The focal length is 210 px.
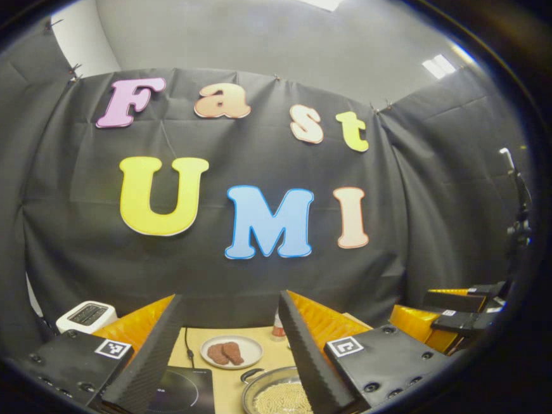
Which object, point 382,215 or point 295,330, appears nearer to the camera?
point 295,330

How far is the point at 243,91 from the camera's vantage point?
921 mm

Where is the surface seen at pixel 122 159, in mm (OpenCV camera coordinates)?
(-585, -219, 605)

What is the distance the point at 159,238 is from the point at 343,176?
2.879ft

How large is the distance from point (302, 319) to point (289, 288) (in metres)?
0.767

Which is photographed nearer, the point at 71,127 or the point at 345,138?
the point at 71,127

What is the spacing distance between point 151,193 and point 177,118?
407mm

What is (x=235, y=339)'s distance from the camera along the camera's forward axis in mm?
593

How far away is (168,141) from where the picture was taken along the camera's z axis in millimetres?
700

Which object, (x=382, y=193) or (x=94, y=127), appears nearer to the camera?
(x=94, y=127)

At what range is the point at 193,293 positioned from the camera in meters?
0.678

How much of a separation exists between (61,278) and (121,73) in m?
1.343

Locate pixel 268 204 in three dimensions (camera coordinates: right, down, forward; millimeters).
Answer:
(-29, -11, 795)

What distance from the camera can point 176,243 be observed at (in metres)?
0.660

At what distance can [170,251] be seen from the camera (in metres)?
0.651

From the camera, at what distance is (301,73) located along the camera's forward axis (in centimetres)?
148.5

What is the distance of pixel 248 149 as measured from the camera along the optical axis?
81.6 cm
